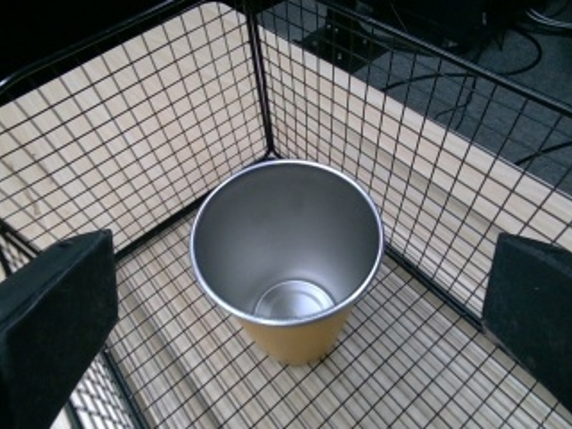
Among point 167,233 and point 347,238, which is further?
point 167,233

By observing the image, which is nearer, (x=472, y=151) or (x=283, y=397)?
(x=283, y=397)

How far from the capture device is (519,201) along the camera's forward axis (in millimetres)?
312

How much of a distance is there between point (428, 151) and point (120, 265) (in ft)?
0.91

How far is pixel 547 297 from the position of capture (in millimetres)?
75

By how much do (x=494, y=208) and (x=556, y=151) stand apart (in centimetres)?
112.8

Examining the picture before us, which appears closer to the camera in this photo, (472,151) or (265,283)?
(265,283)

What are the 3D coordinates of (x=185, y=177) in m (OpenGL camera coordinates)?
(-0.093, 0.034, -0.353)

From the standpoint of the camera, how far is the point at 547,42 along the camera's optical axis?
1.57 meters

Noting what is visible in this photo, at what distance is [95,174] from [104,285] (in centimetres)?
32.7

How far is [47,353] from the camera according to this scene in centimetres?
6.0

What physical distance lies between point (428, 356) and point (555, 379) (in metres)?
0.19

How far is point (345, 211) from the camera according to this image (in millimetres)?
203

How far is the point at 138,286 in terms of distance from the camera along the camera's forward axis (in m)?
0.29

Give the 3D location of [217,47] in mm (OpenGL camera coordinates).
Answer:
(-84, 203, -465)

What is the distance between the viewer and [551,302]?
0.07m

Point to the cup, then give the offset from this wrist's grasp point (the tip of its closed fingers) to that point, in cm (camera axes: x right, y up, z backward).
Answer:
[288, 260], offset (0.0, -2.4, -15.1)

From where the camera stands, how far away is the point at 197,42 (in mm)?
479
